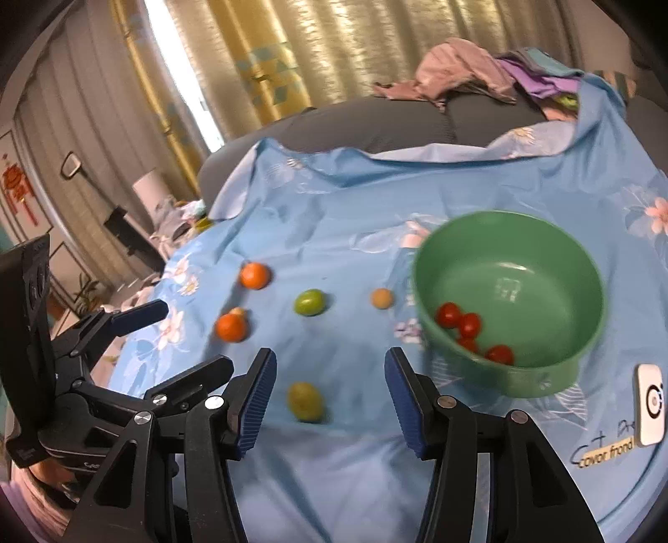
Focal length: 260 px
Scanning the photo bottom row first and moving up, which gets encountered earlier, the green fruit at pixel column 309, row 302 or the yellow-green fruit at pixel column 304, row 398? the yellow-green fruit
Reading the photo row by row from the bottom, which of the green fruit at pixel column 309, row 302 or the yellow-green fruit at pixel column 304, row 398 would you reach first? the yellow-green fruit
